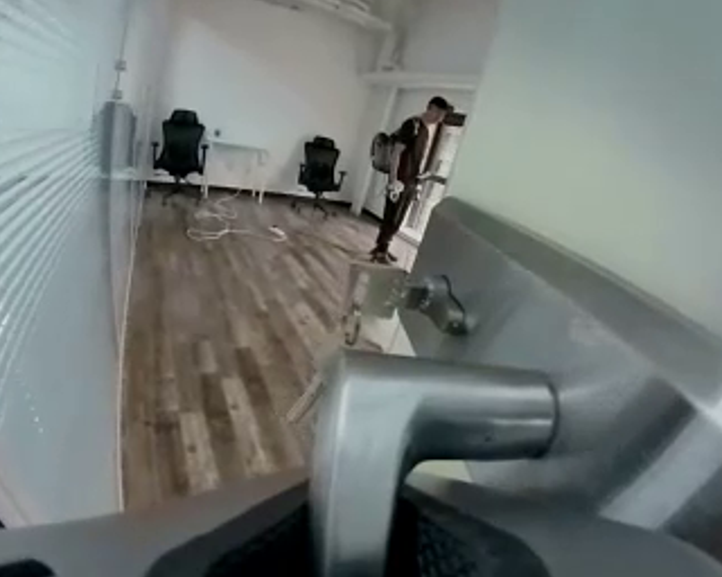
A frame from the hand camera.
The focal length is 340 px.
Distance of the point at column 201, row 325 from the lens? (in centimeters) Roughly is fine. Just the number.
177
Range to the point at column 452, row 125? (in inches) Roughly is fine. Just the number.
165
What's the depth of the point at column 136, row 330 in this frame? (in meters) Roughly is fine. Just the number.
1.57
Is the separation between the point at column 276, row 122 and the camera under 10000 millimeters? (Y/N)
Y
